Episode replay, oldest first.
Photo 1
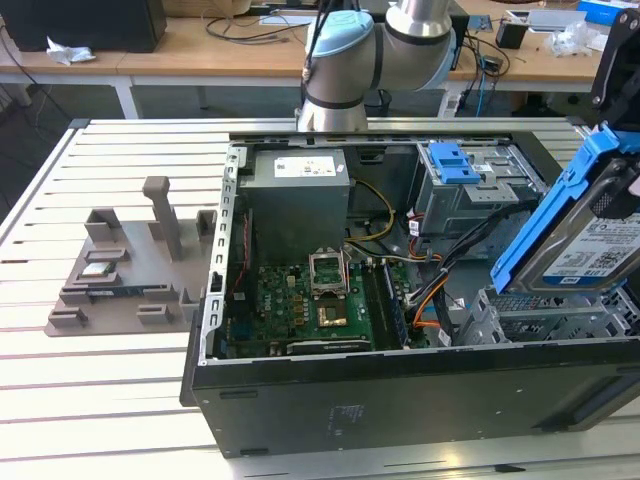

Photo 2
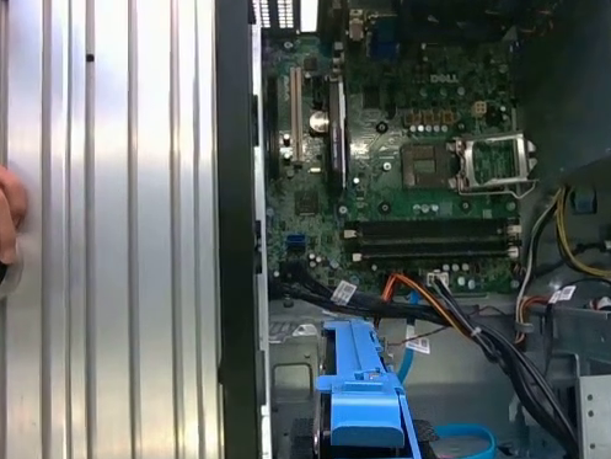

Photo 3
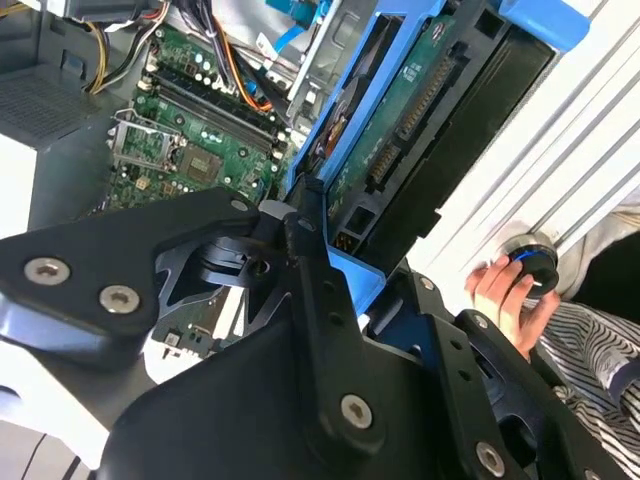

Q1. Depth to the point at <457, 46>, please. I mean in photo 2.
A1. about 18.2 inches

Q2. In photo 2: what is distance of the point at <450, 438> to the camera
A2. about 17.1 inches

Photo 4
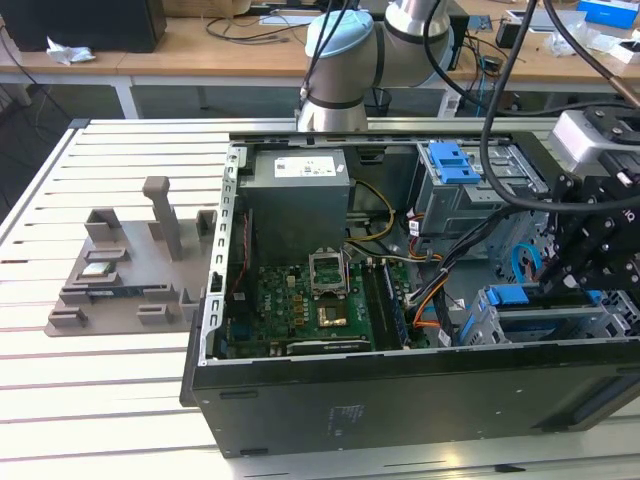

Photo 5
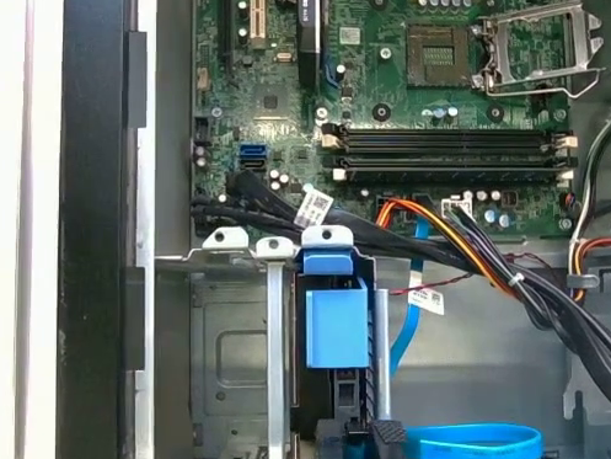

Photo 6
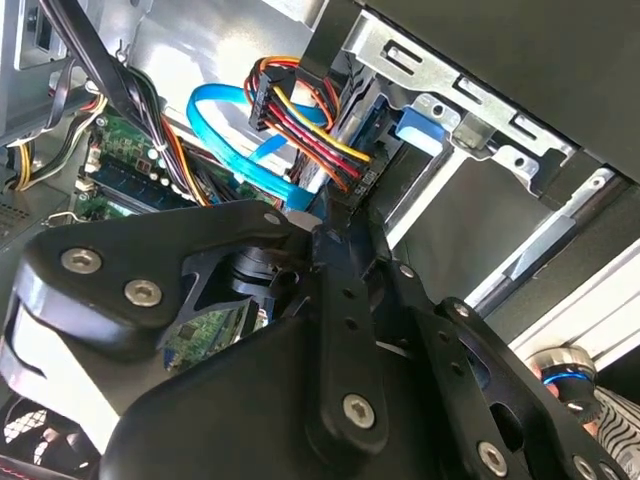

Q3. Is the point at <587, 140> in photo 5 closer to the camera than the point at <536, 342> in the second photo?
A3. yes

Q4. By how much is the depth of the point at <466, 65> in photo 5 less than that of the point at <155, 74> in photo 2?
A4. 6.4 inches

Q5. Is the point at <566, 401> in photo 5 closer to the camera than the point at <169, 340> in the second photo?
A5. yes

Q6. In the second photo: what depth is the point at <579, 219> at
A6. about 17.9 inches

